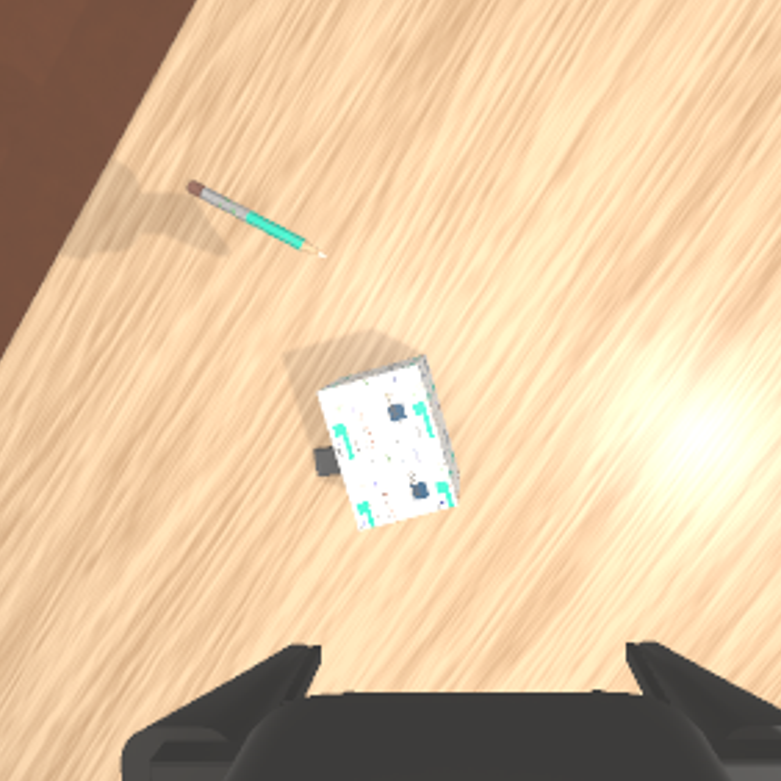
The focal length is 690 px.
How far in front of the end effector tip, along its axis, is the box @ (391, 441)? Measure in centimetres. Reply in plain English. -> The box @ (391, 441) is 28.9 cm ahead.
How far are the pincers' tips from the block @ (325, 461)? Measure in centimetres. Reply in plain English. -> It's 37.4 cm.
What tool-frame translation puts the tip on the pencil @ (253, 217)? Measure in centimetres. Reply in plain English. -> 15.3 cm left, 15.7 cm up and 34.8 cm forward in the gripper frame.
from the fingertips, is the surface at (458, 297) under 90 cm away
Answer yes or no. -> Yes.
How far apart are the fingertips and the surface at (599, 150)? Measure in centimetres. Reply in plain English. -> Something like 41.7 cm.
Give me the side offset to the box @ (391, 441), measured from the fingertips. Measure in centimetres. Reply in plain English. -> 4.9 cm left, more or less.
